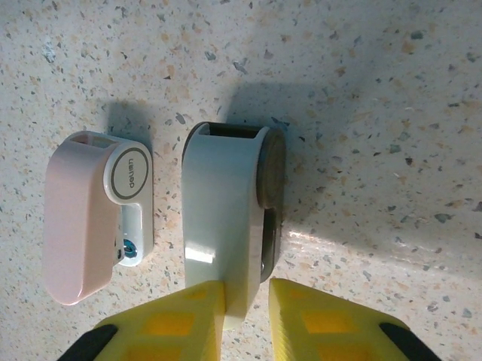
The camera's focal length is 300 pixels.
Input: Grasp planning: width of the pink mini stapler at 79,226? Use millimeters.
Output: roughly 42 millimeters
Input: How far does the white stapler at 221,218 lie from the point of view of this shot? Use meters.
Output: The white stapler at 221,218 sits about 0.084 meters away.
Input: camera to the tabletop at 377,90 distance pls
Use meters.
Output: Maybe 0.087 meters.
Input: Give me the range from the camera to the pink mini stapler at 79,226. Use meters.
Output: About 0.105 meters.
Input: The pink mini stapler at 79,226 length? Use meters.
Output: Looks like 0.063 meters.
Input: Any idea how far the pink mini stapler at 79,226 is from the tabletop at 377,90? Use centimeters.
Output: About 10.9 centimeters, straight-line.
